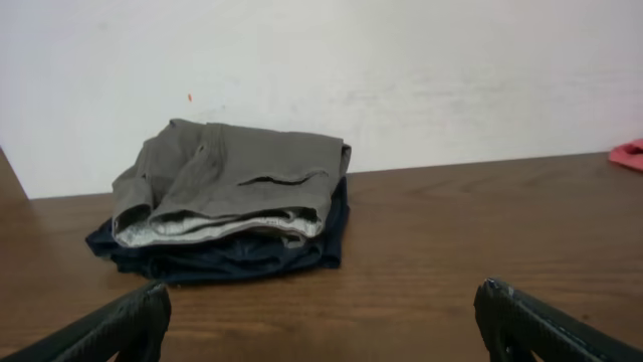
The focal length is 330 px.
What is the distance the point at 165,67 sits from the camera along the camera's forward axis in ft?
1.767

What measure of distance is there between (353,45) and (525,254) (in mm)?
399

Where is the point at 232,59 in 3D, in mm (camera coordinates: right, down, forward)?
(-152, -202, 540)

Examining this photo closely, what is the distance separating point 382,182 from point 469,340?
331 mm

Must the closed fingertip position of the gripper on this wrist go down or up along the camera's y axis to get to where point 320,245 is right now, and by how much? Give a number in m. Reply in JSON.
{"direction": "down", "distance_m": 0.038}

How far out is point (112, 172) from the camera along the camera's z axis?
612 mm

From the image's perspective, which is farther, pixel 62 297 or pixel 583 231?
pixel 583 231

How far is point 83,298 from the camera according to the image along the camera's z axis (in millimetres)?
374

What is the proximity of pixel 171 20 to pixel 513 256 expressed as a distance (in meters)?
0.594

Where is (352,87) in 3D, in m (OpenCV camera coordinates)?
(0.049, -0.163, 0.569)

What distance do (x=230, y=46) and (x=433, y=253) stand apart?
0.442 m

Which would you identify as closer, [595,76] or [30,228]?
[30,228]

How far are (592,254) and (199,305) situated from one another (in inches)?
18.13

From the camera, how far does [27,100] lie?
1.800 feet

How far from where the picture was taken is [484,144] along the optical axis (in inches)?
24.66

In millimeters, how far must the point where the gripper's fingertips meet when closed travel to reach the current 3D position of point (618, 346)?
66

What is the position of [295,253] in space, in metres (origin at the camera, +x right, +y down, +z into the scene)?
(-0.030, 0.077, 0.350)

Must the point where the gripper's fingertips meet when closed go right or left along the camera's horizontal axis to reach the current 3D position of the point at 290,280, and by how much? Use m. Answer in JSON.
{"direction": "left", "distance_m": 0.038}

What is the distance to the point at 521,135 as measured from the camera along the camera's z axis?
0.622 metres

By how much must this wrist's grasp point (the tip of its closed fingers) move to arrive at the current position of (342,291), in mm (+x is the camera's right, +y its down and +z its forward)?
(21, 88, 266)

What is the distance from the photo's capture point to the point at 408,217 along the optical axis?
0.485m

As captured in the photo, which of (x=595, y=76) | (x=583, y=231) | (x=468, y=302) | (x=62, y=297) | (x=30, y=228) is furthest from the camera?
(x=595, y=76)

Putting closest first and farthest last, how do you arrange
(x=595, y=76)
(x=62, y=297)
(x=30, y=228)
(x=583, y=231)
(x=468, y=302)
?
(x=468, y=302) → (x=62, y=297) → (x=583, y=231) → (x=30, y=228) → (x=595, y=76)

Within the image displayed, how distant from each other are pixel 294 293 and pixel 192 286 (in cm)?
12.4

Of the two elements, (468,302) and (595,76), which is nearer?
(468,302)

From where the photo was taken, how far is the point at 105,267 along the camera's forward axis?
0.423 m

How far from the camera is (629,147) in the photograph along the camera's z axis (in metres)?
0.605
